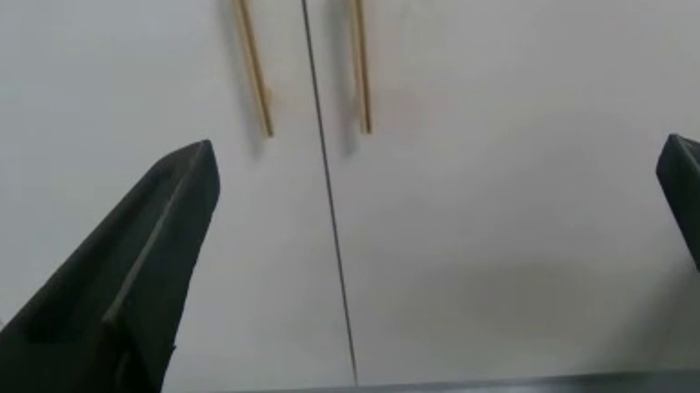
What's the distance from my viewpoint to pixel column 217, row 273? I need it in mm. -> Estimated at 630 millimeters.
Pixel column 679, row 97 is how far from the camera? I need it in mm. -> 488 millimeters.
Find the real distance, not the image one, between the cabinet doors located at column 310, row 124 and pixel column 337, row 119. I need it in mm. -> ~23 millimeters
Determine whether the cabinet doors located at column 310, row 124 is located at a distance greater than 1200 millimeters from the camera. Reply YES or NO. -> NO
